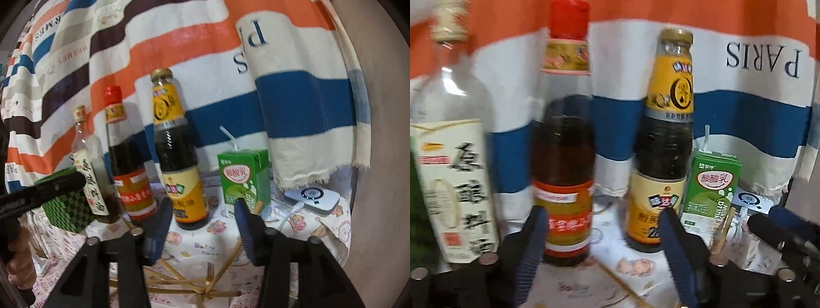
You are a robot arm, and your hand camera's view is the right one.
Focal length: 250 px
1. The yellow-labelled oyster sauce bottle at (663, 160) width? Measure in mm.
Approx. 59 mm
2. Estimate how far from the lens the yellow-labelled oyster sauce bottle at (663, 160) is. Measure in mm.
Approx. 233 mm
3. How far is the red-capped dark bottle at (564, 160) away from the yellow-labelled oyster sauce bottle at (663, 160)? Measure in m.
Approx. 0.094 m
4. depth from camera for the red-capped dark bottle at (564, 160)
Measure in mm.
Approx. 208 mm
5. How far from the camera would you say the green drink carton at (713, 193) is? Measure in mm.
Approx. 293 mm
